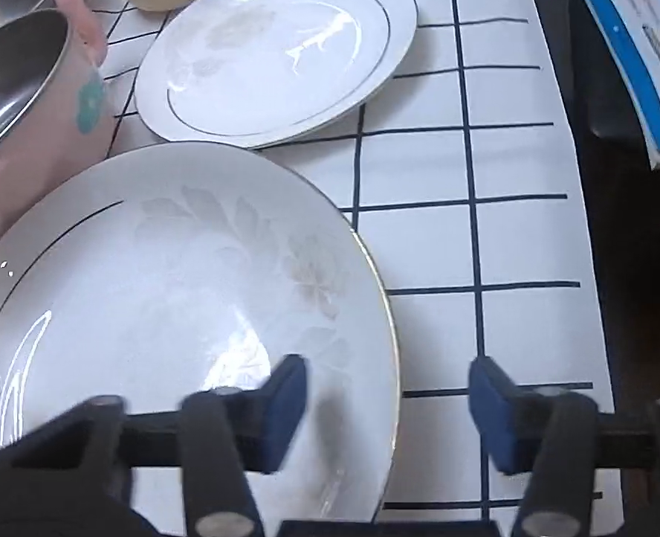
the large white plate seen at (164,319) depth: 8.6in.
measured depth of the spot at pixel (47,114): 8.3in.
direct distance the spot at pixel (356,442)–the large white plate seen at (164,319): 4.0in.
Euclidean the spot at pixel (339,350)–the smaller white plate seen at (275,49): 7.1in.
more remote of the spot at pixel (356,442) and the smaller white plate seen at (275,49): The smaller white plate seen at (275,49).
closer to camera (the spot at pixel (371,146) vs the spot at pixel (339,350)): The spot at pixel (339,350).
